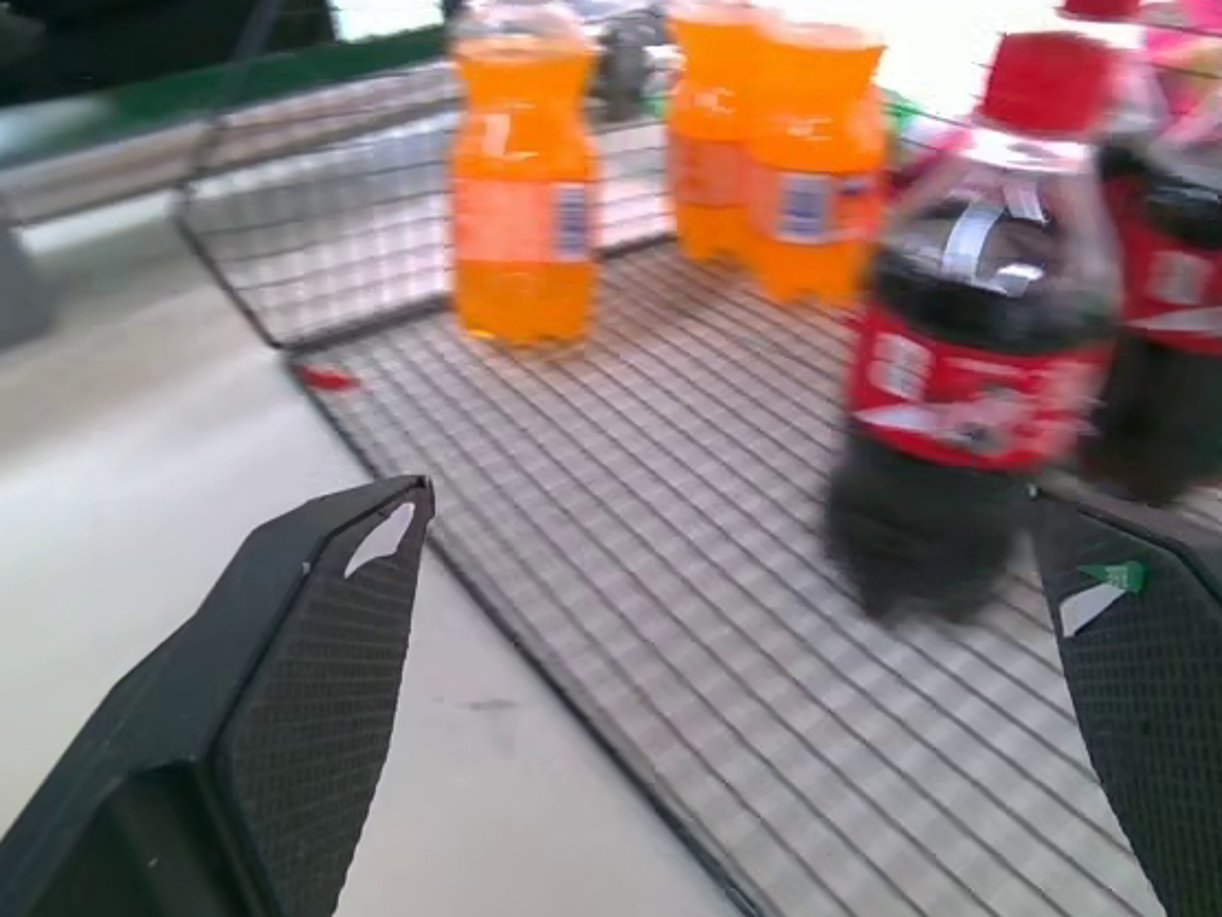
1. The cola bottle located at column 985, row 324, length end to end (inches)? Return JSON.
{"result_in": 6.0}
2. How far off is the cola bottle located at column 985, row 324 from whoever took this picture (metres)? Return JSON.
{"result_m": 0.203}
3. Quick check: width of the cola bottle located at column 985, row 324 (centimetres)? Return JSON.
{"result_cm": 5.9}
